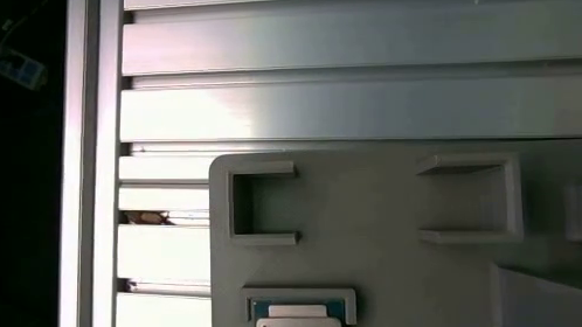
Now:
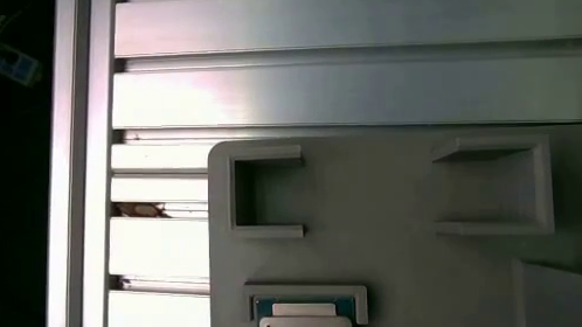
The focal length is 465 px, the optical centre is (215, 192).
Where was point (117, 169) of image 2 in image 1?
[124, 180]
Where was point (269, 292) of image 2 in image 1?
[265, 295]
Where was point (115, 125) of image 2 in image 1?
[122, 138]
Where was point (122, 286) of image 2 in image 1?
[129, 289]
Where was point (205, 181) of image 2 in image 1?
[206, 191]
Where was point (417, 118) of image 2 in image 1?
[404, 134]
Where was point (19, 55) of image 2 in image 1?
[25, 59]
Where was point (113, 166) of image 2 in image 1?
[121, 177]
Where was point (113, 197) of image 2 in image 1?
[121, 206]
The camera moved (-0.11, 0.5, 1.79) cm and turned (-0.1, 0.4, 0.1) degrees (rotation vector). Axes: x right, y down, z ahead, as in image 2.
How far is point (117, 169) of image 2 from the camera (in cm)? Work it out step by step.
Same point in image 1: (124, 180)
Lens distortion: small
With the camera's turn undone = (124, 180) rotated by (0.1, -0.4, -0.1) degrees = (121, 179)
Parallax in y = 179 - 169 = 10 px
Pixels from centre = 179 - 192 = -13 px
Depth = (focal length × move down - pixels from centre × move ahead) / parallax = (465 × 0.5 - (-13) × 1.79) / 10 = (232.5 - (-23.27)) / 10 = 255.77 / 10 = 25.6 cm
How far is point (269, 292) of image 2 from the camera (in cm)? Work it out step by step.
Same point in image 1: (265, 295)
Lens distortion: small
With the camera's turn undone = (265, 295) rotated by (0.1, -0.4, -0.1) degrees = (262, 294)
Parallax in x = 262 - 269 = -7 px, too small to triangulate
Estimated depth ≈ 21.7 cm
